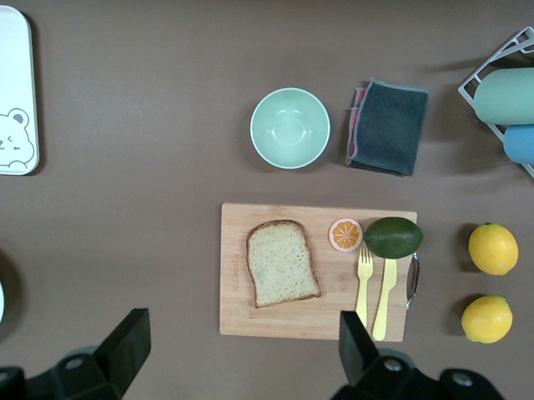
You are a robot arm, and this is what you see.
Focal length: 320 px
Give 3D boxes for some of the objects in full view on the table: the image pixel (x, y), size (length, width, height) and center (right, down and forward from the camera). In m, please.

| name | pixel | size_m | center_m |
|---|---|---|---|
| yellow lemon | [491, 247] | [0.079, 0.060, 0.057] | [0.365, 0.077, 0.526] |
| folded dark cloth | [385, 123] | [0.139, 0.114, 0.038] | [0.191, -0.115, 0.514] |
| mint green bowl | [289, 127] | [0.118, 0.117, 0.047] | [0.035, -0.111, 0.514] |
| yellow lemon | [487, 319] | [0.071, 0.067, 0.057] | [0.366, 0.197, 0.542] |

